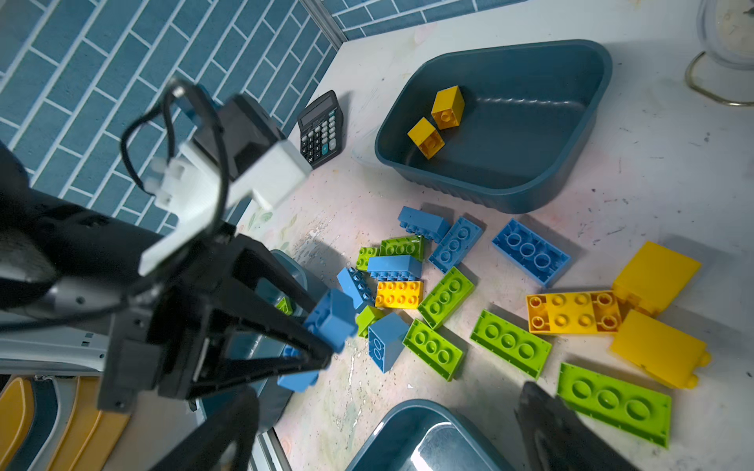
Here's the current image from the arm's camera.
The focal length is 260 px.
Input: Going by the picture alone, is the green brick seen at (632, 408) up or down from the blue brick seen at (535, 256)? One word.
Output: down
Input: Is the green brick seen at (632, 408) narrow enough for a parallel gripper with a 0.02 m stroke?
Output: no
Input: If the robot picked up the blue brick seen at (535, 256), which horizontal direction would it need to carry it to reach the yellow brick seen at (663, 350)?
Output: right
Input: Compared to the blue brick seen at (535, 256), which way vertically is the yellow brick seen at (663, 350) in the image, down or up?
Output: down
